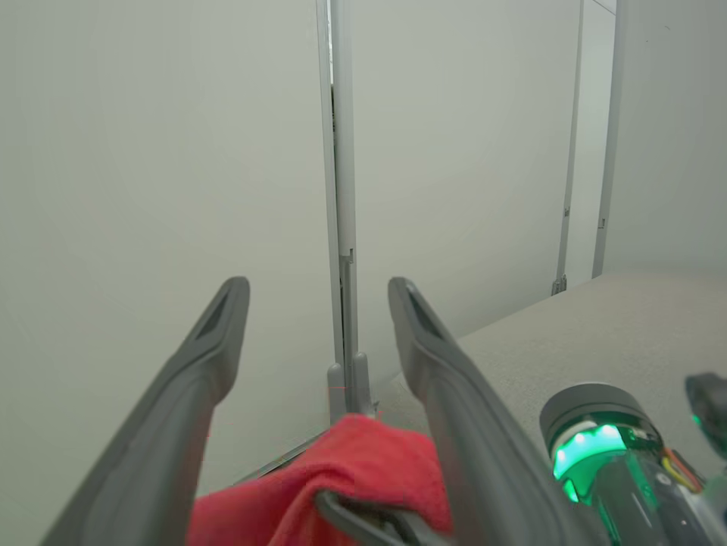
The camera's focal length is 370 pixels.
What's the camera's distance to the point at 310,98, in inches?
27
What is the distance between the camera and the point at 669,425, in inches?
18
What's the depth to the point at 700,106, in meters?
1.01
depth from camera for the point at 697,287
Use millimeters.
926
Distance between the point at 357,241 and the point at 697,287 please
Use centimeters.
82
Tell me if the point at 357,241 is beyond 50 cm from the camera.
yes
